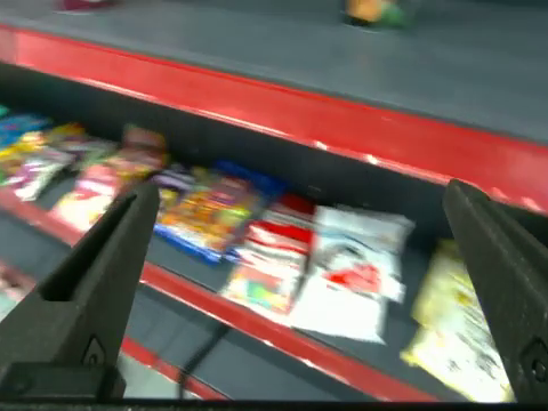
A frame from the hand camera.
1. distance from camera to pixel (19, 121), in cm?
104.5
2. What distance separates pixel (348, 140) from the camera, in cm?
29.0
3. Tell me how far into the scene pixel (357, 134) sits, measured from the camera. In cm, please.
28.6
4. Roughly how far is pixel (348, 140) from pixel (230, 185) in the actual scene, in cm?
52.2
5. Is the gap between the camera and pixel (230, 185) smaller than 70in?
Yep
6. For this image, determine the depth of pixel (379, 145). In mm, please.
281
